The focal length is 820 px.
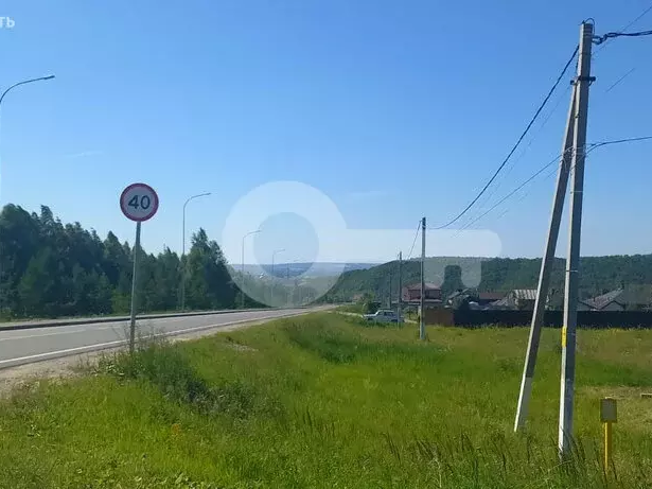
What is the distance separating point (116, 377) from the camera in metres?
11.6

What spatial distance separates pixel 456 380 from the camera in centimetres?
1948

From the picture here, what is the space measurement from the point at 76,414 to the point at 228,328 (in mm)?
24522

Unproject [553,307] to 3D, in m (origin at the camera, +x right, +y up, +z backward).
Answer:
(15.48, -4.25, -54.97)

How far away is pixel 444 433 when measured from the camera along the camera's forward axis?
11.2m

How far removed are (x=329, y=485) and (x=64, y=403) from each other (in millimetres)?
3517

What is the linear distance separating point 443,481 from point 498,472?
53 centimetres

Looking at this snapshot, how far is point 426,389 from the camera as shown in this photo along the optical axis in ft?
56.8

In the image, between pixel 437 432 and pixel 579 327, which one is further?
pixel 579 327

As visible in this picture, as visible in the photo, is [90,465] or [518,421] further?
[518,421]

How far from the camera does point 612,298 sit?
66286 mm

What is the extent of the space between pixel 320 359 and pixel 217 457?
1614 cm

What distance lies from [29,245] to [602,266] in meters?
47.3

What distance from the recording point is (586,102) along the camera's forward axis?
35.5 feet

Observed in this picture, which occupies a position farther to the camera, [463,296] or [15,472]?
[463,296]

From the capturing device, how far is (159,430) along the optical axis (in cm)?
842

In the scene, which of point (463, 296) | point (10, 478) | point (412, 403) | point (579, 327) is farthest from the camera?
point (463, 296)

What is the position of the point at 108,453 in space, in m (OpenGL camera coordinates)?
(-1.85, -1.78, -7.08)

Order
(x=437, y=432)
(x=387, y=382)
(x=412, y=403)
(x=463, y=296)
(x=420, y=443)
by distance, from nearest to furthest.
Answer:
(x=420, y=443) < (x=437, y=432) < (x=412, y=403) < (x=387, y=382) < (x=463, y=296)

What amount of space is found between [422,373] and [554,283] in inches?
1256

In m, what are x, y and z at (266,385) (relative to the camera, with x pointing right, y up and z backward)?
(-1.02, -2.44, -14.20)

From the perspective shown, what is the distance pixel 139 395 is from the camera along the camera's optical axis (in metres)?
10.1

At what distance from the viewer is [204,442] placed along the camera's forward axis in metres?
8.35
